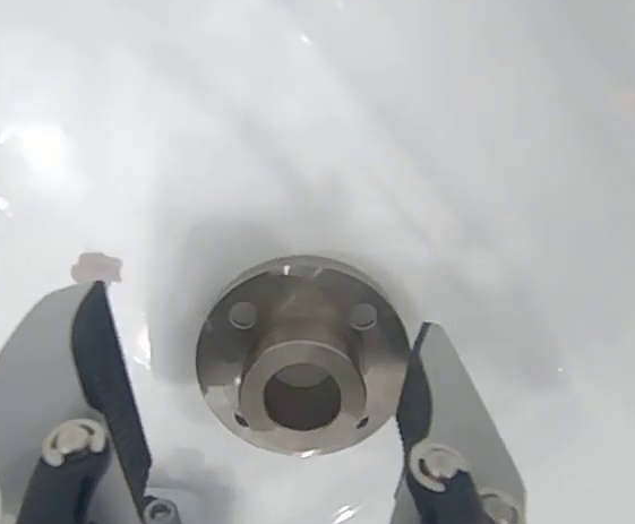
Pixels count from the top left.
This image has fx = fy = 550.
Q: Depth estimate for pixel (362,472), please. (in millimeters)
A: Roughly 155 millimeters from the viewpoint.
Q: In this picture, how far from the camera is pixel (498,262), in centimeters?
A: The camera is 14.0 centimeters from pixel (498,262).
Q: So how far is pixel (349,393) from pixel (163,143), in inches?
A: The distance is about 2.8 inches.
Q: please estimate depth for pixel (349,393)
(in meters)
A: It's roughly 0.124 meters from the lens.
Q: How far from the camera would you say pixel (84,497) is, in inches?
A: I'd say 3.0 inches.
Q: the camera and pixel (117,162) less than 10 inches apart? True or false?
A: True.
